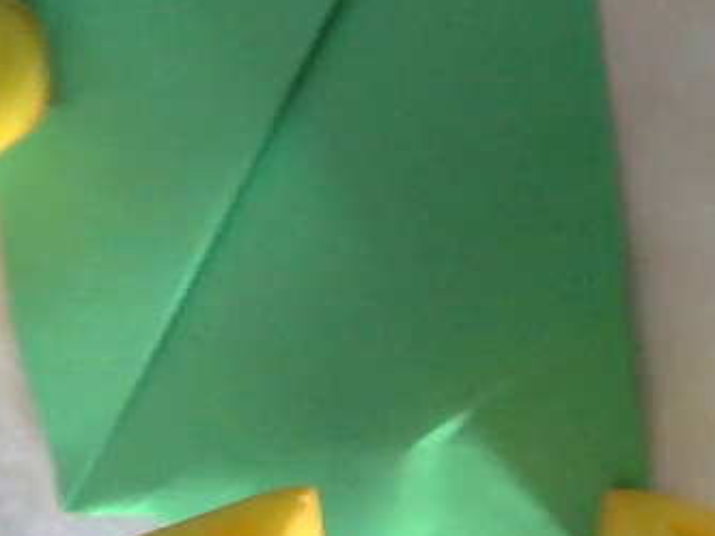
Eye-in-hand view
<question>Not the pixel distance, the real one: how far is the spot at pixel column 408, row 246 from the spot at pixel column 604, row 24?</question>
<answer>33 millimetres</answer>
<question>Not the pixel distance, the real one: how far is the spot at pixel column 246, row 526 from the spot at pixel column 528, row 160?</question>
<answer>45 millimetres</answer>
<question>Not the pixel distance, the real one: how far is the spot at pixel column 309, row 522 from the spot at pixel column 666, row 237?</question>
<answer>46 millimetres</answer>
<question>Would you say the spot at pixel column 246, row 526 lies more than 50 millimetres from where the camera is? Write 1 for yes and 0 for no.</question>
<answer>1</answer>
